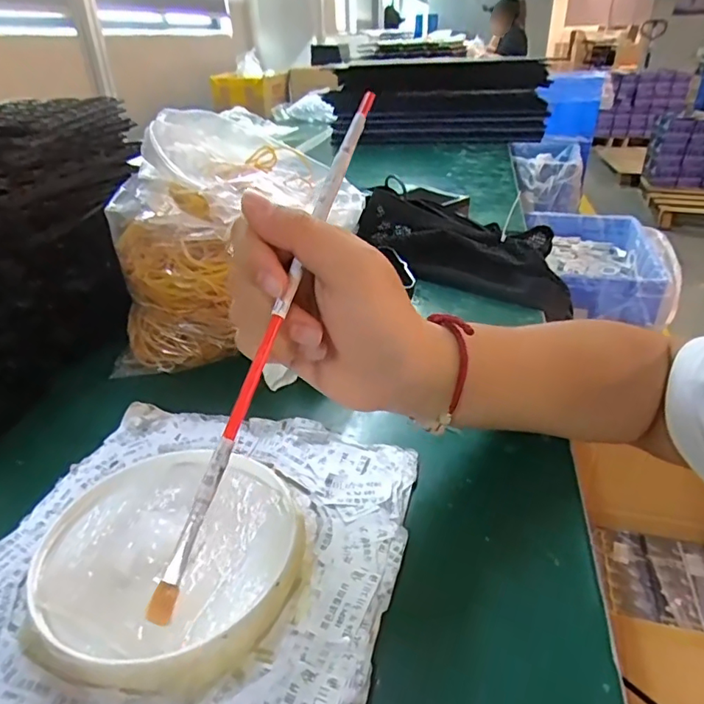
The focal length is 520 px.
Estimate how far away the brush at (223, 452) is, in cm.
21.9
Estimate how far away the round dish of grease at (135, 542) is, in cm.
25.4
